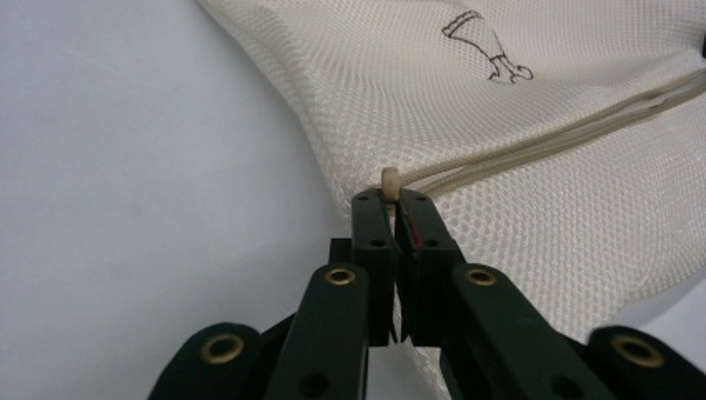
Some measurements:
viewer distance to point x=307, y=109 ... 7 in
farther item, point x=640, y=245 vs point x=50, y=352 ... point x=640, y=245
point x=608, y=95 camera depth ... 10 in
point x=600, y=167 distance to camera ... 8 in
